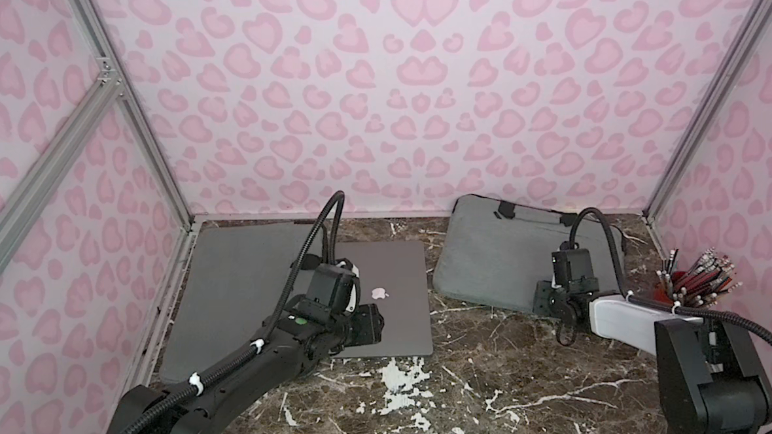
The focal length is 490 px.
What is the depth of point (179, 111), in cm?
104.5
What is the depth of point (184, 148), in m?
1.11
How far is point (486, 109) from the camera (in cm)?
105.5
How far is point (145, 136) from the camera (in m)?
1.06
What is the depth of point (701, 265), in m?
0.89
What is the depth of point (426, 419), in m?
0.91
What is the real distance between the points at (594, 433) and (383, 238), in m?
0.61
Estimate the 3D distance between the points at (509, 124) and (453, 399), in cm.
60.3
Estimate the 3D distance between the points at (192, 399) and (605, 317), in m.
0.55
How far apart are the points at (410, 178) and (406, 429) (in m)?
0.59
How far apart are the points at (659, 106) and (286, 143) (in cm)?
81.9
